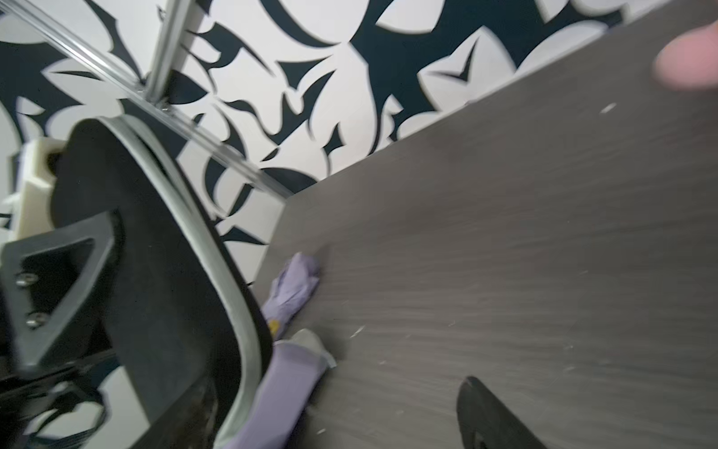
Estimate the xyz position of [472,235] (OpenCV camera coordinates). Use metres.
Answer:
(0.127, 0.011, 0.345)

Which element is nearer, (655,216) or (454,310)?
(655,216)

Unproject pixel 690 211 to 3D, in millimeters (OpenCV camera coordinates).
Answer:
(234, -9, 222)

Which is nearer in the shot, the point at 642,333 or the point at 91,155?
the point at 91,155

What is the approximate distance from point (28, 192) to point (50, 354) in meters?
0.100

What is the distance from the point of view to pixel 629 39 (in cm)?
32.2

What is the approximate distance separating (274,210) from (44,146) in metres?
0.691

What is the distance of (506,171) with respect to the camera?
35.4 cm

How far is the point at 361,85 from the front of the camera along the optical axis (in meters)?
0.529

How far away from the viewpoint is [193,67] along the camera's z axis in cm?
59.8

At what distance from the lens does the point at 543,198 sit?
0.305 metres

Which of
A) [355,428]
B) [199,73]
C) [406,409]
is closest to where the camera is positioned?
[406,409]

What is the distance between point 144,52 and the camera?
0.587 meters

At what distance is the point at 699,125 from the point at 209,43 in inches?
26.06

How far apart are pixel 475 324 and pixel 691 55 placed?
0.250m

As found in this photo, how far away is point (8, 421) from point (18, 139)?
0.630m

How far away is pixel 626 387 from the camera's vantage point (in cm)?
20.3

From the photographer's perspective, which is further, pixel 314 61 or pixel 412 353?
pixel 314 61

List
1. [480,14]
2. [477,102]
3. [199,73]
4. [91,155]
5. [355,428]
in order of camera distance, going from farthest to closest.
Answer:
[199,73] → [477,102] → [480,14] → [355,428] → [91,155]

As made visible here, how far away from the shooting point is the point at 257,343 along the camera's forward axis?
0.109 meters

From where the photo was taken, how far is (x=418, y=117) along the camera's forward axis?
548 millimetres

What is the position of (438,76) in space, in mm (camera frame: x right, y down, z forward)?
(124, -219, 477)

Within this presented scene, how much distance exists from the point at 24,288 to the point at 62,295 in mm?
15
